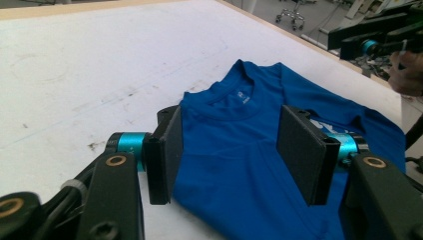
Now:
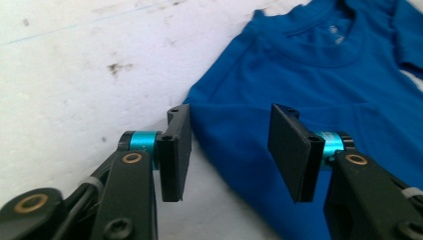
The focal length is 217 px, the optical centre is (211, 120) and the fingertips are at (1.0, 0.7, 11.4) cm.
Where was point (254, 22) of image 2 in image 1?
[184, 100]
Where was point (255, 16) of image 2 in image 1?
[185, 96]
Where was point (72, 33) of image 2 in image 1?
[59, 127]
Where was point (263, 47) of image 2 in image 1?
[193, 115]
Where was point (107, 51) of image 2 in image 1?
[86, 135]
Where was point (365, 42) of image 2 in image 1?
[263, 98]
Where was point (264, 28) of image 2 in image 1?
[192, 103]
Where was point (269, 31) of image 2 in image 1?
[195, 104]
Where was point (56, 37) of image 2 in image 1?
[48, 132]
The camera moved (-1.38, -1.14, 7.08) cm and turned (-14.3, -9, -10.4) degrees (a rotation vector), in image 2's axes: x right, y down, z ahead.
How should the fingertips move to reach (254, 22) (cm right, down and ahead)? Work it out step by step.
Match in image 1: (184, 100)
Lens distortion: small
Corrected for the turn = (184, 100) rotated by (14.3, 9, 10.4) degrees = (227, 42)
Disparity in x = 227 − 254 = -27 px
Pixels from centre = 227 − 211 = 16 px
Depth = (focal length × move right − pixels from centre × move ahead) / disparity = (217 × (-1.38) − 16 × 7.08) / (-27) = (-299.46 − 113.28) / (-27) = -412.74 / (-27) = 15.3 cm
Right of the camera = (x − centre x) × depth / focal length = (254 − 211) × 15.3 / 217 = 3.0 cm
Down from the camera = (y − centre y) × depth / focal length = (22 − 120) × 15.3 / 217 = -6.9 cm
Offset = (right, down, depth) − fingertips = (3.0, -6.9, 15.3) − (1.0, 0.7, 11.4) = (2.0, -7.6, 3.9) cm
Between the fingers? no
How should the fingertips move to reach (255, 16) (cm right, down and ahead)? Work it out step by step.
Match in image 1: (185, 96)
Lens distortion: small
Corrected for the turn = (185, 96) rotated by (14.3, 9, 10.4) degrees = (229, 37)
Disparity in x = 229 − 255 = -26 px
Pixels from centre = 229 − 211 = 18 px
Depth = (focal length × move right − pixels from centre × move ahead) / disparity = (217 × (-1.38) − 18 × 7.08) / (-26) = (-299.46 − 127.44) / (-26) = -426.9 / (-26) = 16.4 cm
Right of the camera = (x − centre x) × depth / focal length = (255 − 211) × 16.4 / 217 = 3.3 cm
Down from the camera = (y − centre y) × depth / focal length = (16 − 120) × 16.4 / 217 = -7.9 cm
Offset = (right, down, depth) − fingertips = (3.3, -7.9, 16.4) − (1.0, 0.7, 11.4) = (2.3, -8.6, 5.0) cm
Between the fingers? no
